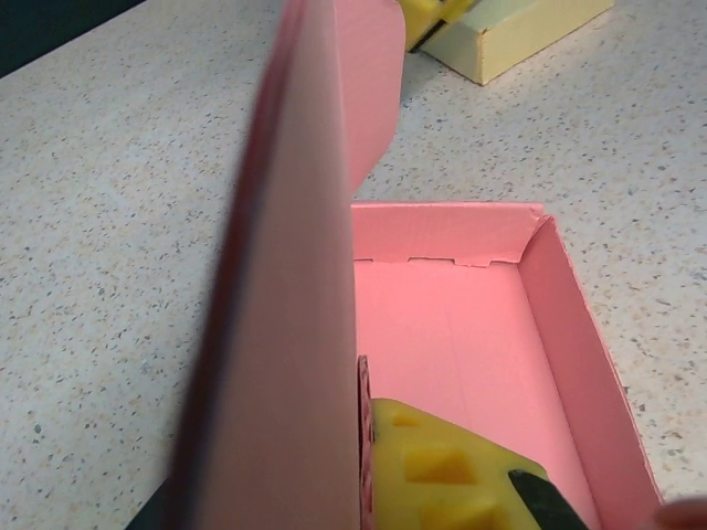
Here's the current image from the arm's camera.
Estimate the camera's range to the tray @ x=453, y=331. In cm, please. Reply in plain English. It's about 21.6 centimeters away.
Estimate the camera's range to the surface at x=46, y=317. In cm, please. Reply in plain English. It's about 27.2 centimeters away.
Estimate the camera's range to the surface at x=31, y=301. In cm, please. Reply in plain English. It's about 28.1 centimeters away.
Estimate the camera's range to the surface at x=620, y=401. In cm, please. Reply in plain English. It's about 16.6 centimeters away.
